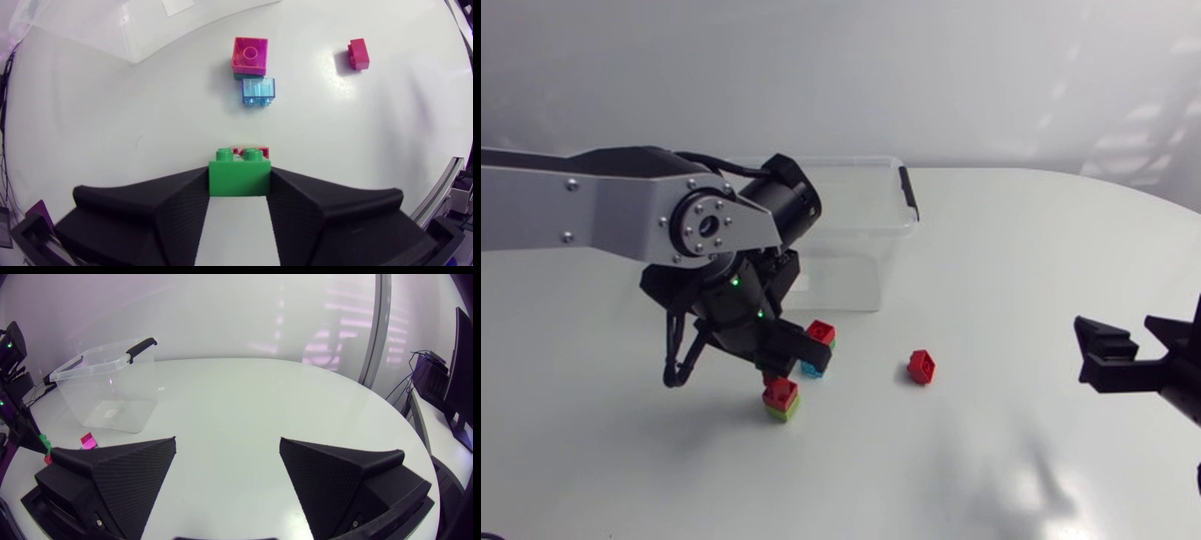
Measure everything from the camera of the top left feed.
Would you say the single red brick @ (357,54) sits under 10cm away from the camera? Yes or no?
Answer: No
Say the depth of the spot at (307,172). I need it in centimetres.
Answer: 20.0cm
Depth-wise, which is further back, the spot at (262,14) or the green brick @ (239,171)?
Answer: The spot at (262,14)
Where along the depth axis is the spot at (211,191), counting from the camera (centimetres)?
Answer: 10.4cm
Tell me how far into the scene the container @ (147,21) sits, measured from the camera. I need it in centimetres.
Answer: 20.4cm
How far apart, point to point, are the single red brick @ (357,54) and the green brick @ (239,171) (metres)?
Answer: 0.193m
